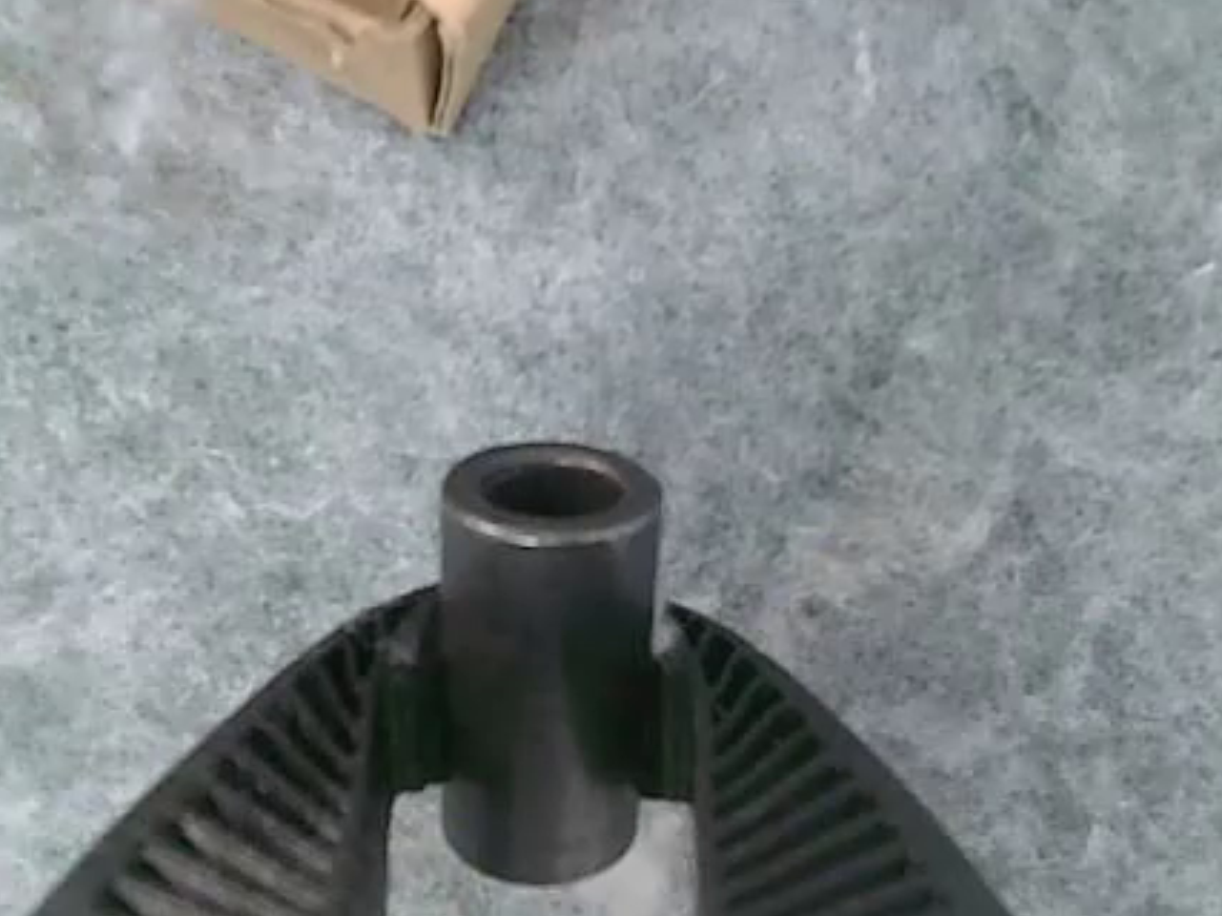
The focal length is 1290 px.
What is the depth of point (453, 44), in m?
0.115
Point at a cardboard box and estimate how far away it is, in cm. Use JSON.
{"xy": [442, 27], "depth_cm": 11.3}
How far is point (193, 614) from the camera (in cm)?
14.5
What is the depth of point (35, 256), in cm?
14.6
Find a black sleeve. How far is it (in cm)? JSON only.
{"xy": [542, 599], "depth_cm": 11.0}
